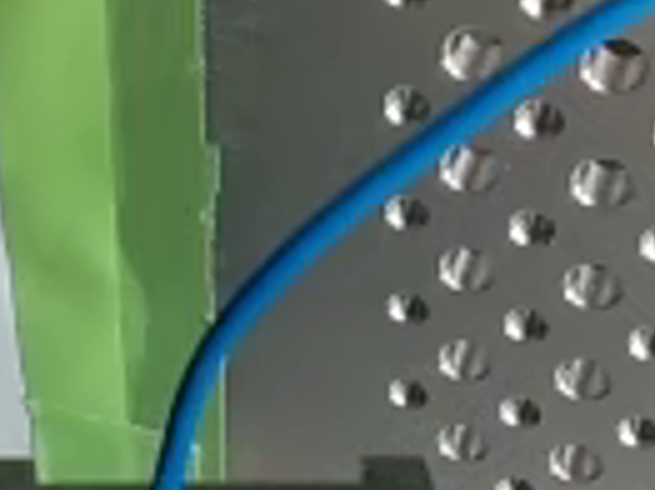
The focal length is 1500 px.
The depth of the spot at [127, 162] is 10.3 in.
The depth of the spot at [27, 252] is 11.2 in.
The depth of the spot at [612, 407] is 10.4 in.
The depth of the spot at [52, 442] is 12.4 in.
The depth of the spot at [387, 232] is 10.0 in.
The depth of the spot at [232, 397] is 11.4 in.
